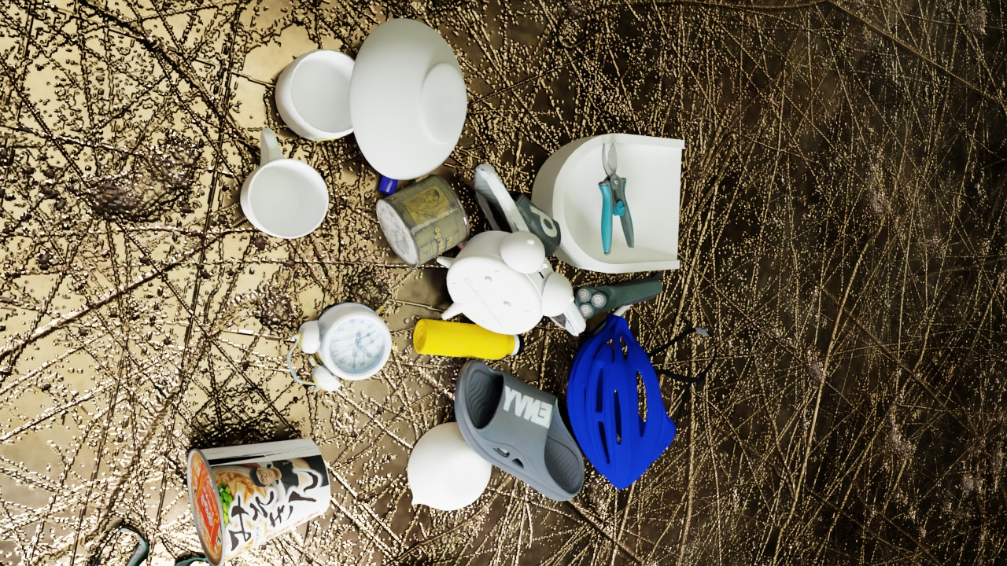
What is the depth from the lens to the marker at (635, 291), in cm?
105.9
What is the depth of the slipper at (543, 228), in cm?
91.8
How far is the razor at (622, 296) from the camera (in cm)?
102.7
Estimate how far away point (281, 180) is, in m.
0.726
